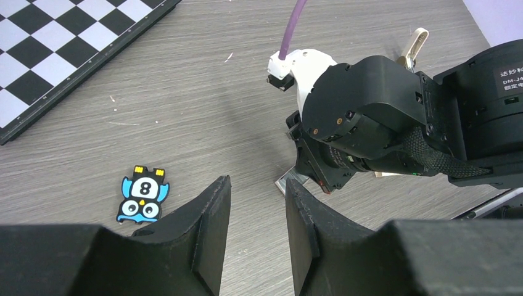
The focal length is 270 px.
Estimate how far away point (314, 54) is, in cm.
27.3
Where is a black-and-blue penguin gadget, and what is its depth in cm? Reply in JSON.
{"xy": [144, 189], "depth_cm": 32.0}
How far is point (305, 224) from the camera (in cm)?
8.0
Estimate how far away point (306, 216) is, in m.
0.086
